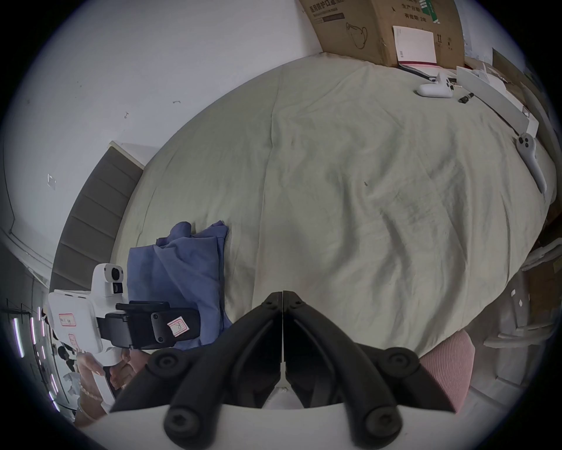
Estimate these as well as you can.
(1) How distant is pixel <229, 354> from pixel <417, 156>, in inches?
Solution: About 10.2 in, straight-line.
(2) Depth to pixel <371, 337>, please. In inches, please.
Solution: Close to 4.4 in.
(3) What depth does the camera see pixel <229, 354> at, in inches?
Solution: Somewhere near 1.8 in.
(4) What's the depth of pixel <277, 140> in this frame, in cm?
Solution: Around 27.0 cm.
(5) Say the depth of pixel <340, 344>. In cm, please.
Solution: 5.0 cm, roughly.
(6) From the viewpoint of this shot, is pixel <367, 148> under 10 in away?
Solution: yes
